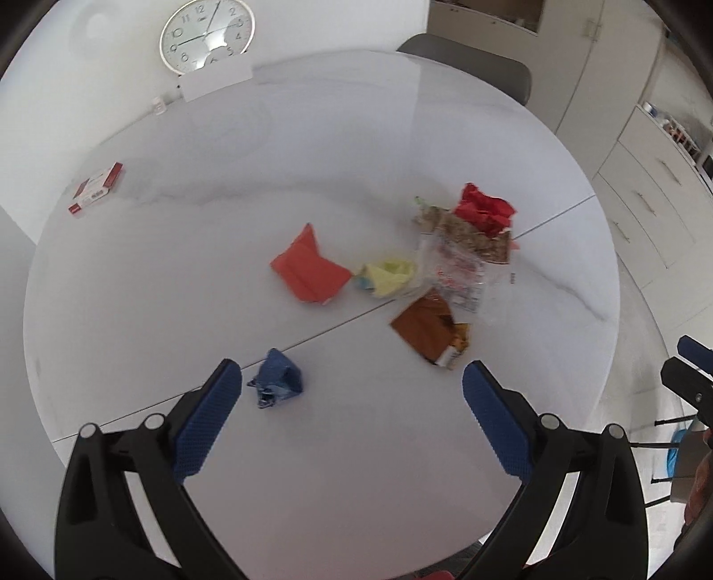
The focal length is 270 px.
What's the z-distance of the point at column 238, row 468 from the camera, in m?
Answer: It's 0.179 m away.
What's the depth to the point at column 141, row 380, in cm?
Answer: Roughly 20.6 cm.
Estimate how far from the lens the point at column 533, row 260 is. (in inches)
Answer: It's roughly 10.8 in from the lens.
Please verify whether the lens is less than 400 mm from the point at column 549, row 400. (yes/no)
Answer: yes
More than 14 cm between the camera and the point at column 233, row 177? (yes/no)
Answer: yes
